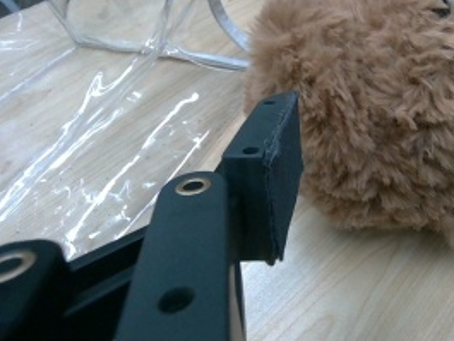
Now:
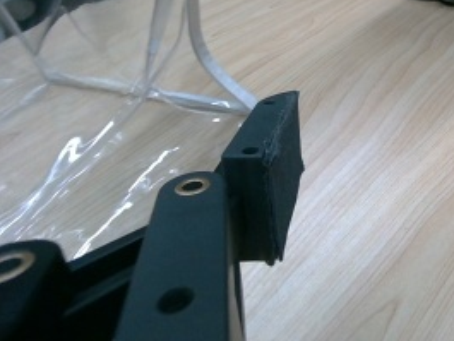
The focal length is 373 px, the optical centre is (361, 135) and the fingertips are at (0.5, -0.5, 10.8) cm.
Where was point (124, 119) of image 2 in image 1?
[145, 77]
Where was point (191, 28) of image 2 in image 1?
out of view
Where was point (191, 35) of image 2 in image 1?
[209, 0]
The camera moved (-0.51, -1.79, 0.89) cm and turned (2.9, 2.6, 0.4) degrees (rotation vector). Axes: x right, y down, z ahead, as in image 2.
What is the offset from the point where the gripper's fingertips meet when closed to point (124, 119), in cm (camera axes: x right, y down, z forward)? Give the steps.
Same point in image 1: (145, 77)
Lens distortion: small
With the camera's turn undone = (145, 77) rotated by (-2.9, -2.6, -0.4) degrees = (123, 96)
Parallax in y = 96 − 119 = -23 px
Pixels from centre = 96 − 135 = -39 px
Depth = (focal length × move down − pixels from centre × move ahead) / parallax = (373 × (-1.79) − (-39) × 0.89) / (-23) = (-667.67 − (-34.71)) / (-23) = -632.96 / (-23) = 27.5 cm
Right of the camera ≈ -17.7 cm
Down from the camera ≈ -1.2 cm
Offset = (right, down, depth) − fingertips = (-17.7, -1.2, 27.5) − (0.5, -0.5, 10.8) = (-18.2, -0.7, 16.7) cm
Between the fingers? no
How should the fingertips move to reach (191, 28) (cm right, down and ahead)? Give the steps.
Same point in image 1: out of view, so can't triangulate
Estimated depth ≈ 24.1 cm
Right of the camera = (x − centre x) × depth / focal length = (191 − 361) × 24.1 / 373 = -11.0 cm
Down from the camera = (y − centre y) × depth / focal length = (28 − 135) × 24.1 / 373 = -6.9 cm
Offset = (right, down, depth) − fingertips = (-11.0, -6.9, 24.1) − (0.5, -0.5, 10.8) = (-11.5, -6.4, 13.3) cm
Between the fingers? no
